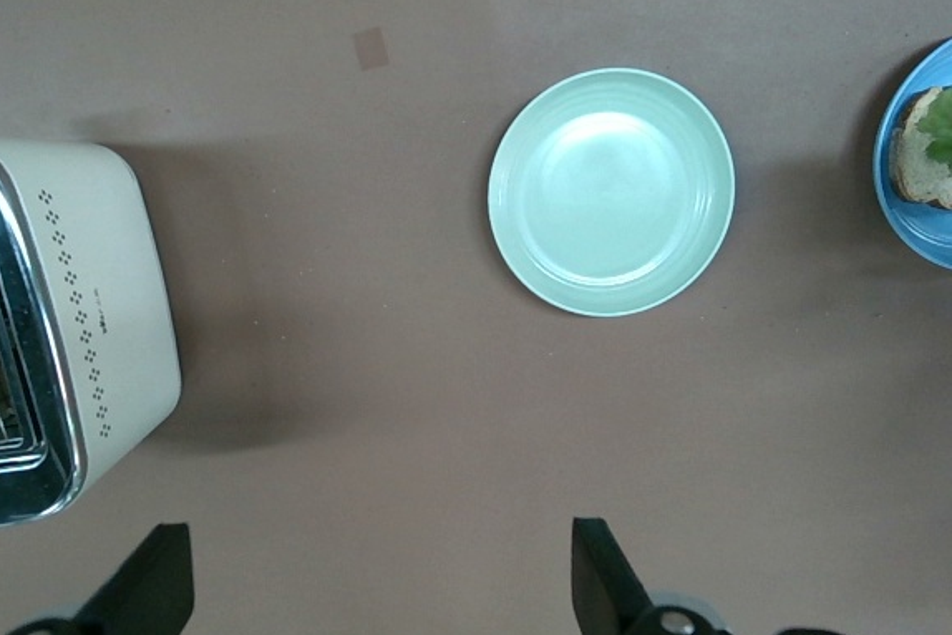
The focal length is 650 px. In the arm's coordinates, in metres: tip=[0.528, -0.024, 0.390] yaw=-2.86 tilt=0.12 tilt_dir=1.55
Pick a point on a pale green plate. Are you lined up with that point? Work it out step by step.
Pale green plate: at (612, 191)
Where the gripper would land: (429, 273)
Offset right in the picture ≈ 0.153 m
Offset up in the picture ≈ 0.066 m
Picture right, in the arm's axes = (cos(yaw), sin(yaw)) = (cos(-2.86), sin(-2.86)) = (-0.961, -0.278)
Picture up, in the arm's axes = (-sin(yaw), cos(yaw)) = (0.278, -0.961)
Move = offset right × picture right + offset up × picture up = 0.153 × (-0.961, -0.278) + 0.066 × (0.278, -0.961) = (-0.129, -0.106) m
Target = tip + move = (0.528, -0.024) + (-0.129, -0.106) = (0.399, -0.130) m
Distance to move = √((-0.129)² + (-0.106)²) = 0.167 m
Lined up (within 0.02 m)? 0.167 ≥ 0.02, so no
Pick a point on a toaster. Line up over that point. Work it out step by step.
Toaster: at (108, 319)
Where the gripper would land: (429, 273)
Offset right in the picture ≈ -0.221 m
Offset up in the picture ≈ -0.008 m
Picture right, in the arm's axes = (cos(yaw), sin(yaw)) = (cos(-2.86), sin(-2.86)) = (-0.961, -0.278)
Picture up, in the arm's axes = (-sin(yaw), cos(yaw)) = (0.278, -0.961)
Move = offset right × picture right + offset up × picture up = -0.221 × (-0.961, -0.278) + (-0.008) × (0.278, -0.961) = (0.210, 0.069) m
Target = tip + move = (0.528, -0.024) + (0.210, 0.069) = (0.738, 0.045) m
Distance to move = √(0.210² + 0.069²) = 0.221 m
Already lined up (within 0.02 m)? 0.221 ≥ 0.02, so no
